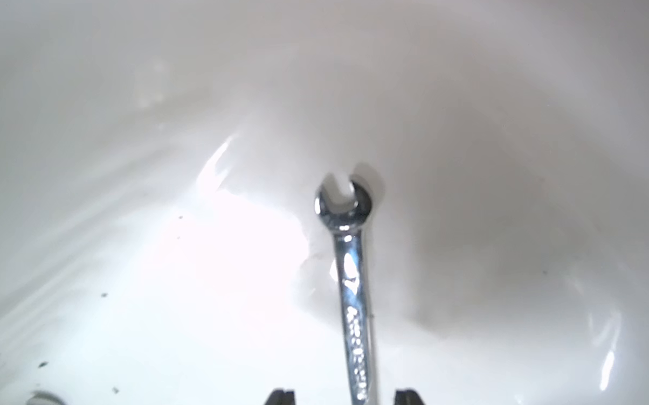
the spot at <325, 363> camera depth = 12cm
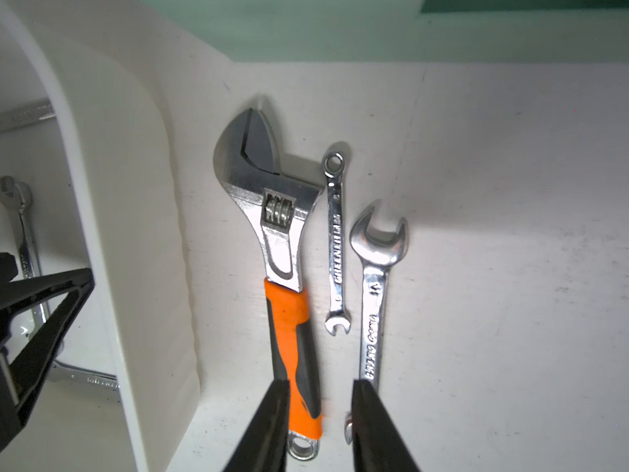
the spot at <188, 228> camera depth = 16cm
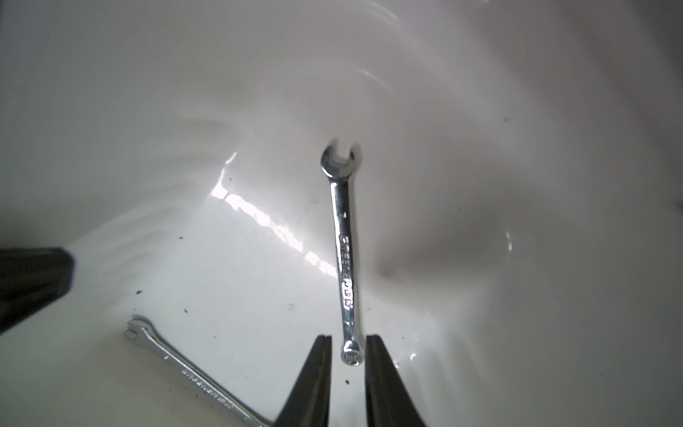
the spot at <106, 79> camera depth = 10cm
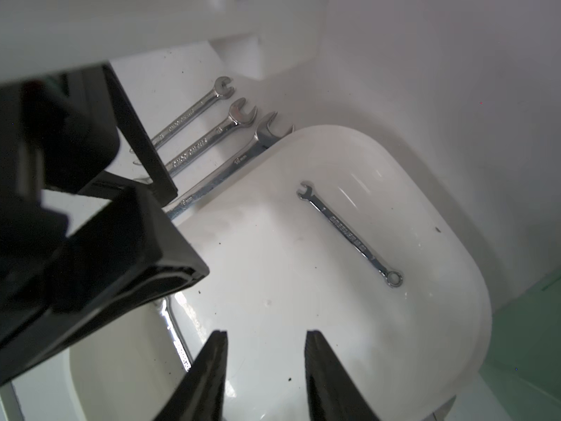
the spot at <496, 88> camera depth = 22cm
